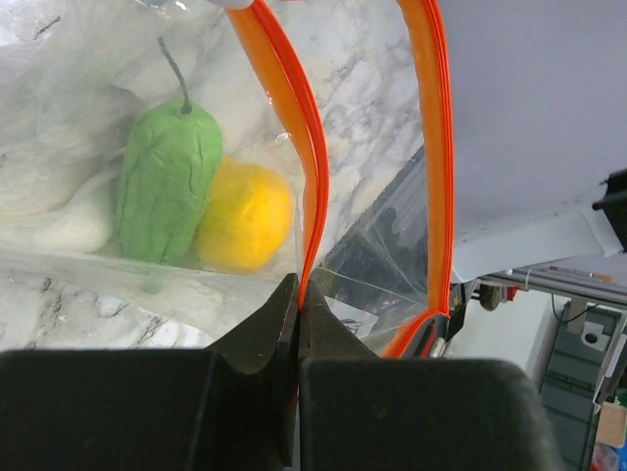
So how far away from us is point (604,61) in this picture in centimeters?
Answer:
53.6 centimetres.
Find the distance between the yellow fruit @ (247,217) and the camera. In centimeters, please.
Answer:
27.9 centimetres.
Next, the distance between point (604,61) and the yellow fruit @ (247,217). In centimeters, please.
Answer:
57.5 centimetres.
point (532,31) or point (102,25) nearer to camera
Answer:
Point (102,25).
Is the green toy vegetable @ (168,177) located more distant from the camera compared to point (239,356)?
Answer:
Yes.
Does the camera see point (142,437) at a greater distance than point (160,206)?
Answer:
No.
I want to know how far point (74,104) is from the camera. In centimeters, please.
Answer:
26.6 centimetres.
